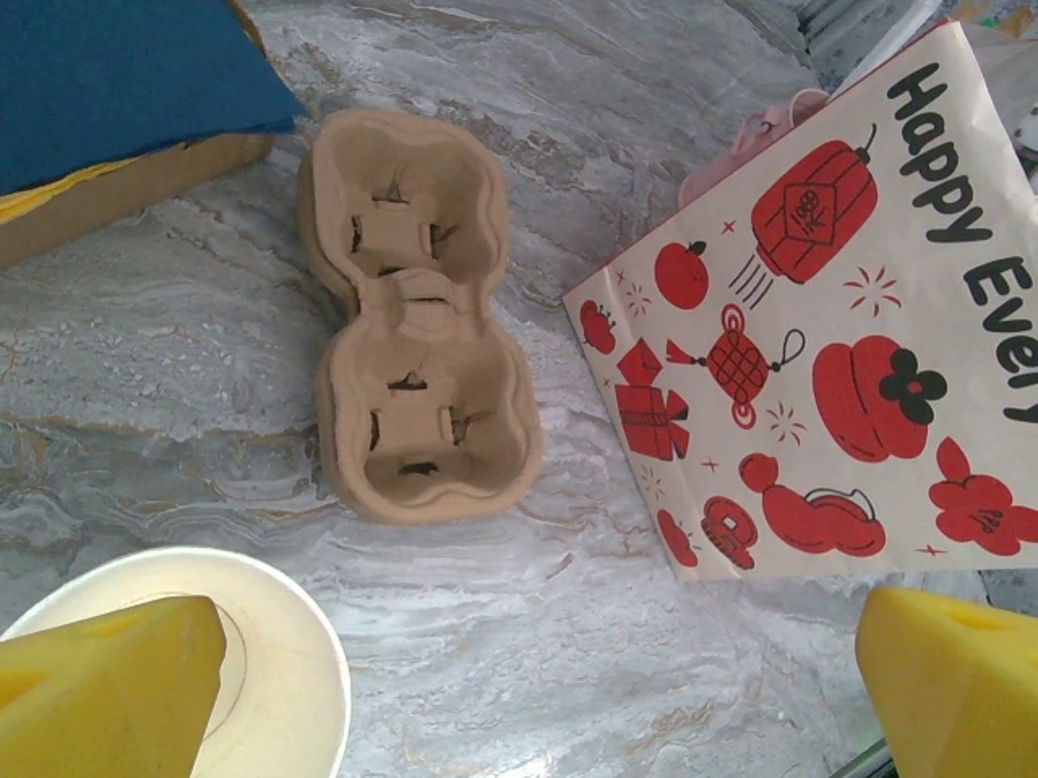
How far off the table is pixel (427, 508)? roughly 2.5 in
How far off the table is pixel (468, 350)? roughly 1.8 in
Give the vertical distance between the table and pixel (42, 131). roughly 2.6 in
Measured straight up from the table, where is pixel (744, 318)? roughly 5.4 in
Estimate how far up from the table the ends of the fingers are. roughly 10.0 in
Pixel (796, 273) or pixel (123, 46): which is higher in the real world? pixel (796, 273)
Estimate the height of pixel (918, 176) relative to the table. roughly 9.3 in
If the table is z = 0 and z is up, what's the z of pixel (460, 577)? roughly 0.0 in
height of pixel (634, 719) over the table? roughly 0.0 in
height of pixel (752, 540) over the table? roughly 3.2 in
